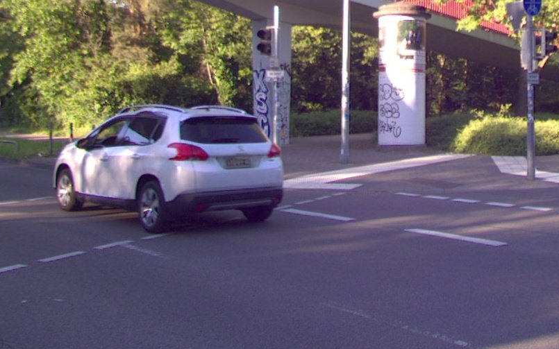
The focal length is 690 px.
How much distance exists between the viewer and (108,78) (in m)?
30.2

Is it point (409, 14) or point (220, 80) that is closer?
point (409, 14)

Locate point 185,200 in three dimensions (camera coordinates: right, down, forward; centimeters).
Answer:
(-101, 27, 820)

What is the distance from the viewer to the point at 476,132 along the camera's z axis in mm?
19007

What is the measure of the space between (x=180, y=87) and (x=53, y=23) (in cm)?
586

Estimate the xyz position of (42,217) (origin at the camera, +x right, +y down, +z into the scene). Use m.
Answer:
(-3.21, 0.54, 10.60)

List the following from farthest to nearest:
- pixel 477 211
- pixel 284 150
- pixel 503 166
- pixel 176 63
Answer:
pixel 176 63 > pixel 503 166 > pixel 477 211 > pixel 284 150

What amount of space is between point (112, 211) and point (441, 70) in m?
24.8

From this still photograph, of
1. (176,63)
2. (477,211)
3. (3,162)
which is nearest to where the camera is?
(477,211)

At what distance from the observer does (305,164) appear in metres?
7.88

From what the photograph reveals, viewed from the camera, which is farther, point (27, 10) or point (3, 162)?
point (27, 10)

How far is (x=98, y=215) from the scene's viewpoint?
9.74 meters

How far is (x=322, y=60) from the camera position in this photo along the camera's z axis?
3404 centimetres

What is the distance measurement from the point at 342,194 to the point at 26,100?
2981cm

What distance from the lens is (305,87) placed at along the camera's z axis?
31.7 metres

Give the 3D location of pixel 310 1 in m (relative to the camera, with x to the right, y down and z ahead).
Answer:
(0.94, -5.23, 21.35)

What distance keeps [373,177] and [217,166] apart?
309 inches

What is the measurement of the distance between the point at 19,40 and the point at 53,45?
4251mm

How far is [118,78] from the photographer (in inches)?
1206

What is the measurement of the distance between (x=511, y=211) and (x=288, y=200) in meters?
4.41

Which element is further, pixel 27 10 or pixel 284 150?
pixel 27 10

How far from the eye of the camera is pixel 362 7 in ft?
72.2

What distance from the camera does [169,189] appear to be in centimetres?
842
